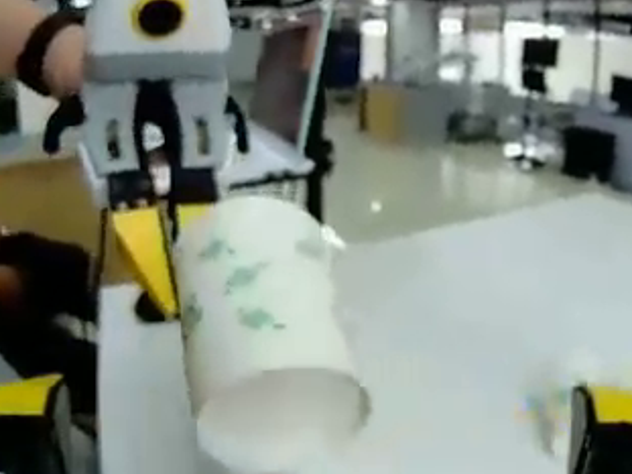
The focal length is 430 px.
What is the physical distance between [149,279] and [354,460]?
0.26 m

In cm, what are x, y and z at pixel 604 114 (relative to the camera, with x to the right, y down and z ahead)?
(294.0, -117.1, 354.4)

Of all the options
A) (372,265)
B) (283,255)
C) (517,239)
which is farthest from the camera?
(517,239)

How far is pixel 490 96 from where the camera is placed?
466.1 centimetres

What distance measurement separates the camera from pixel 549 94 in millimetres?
4457

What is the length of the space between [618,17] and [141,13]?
5864 millimetres

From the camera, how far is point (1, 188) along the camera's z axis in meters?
1.61

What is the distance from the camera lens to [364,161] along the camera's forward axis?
4.54 m

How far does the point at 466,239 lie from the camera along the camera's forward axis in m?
0.76

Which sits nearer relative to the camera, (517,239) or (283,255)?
(283,255)

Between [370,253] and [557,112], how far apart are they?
4.61 meters

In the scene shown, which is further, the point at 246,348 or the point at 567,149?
the point at 567,149

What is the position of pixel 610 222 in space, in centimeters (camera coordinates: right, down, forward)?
(66.8, -1.7, 81.7)

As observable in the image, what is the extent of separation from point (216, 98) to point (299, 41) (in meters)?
0.48

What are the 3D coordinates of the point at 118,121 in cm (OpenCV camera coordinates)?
(-9.8, -5.6, 19.3)

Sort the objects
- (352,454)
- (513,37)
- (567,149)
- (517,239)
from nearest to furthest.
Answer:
(352,454) < (517,239) < (567,149) < (513,37)

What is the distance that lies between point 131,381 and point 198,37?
36.2cm

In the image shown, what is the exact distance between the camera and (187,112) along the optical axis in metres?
0.21

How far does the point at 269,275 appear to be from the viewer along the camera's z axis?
5.17 inches

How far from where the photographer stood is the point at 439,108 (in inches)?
184.93

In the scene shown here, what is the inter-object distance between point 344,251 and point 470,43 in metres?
5.43

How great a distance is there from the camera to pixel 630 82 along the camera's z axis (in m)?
3.59

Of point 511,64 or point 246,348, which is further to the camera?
point 511,64
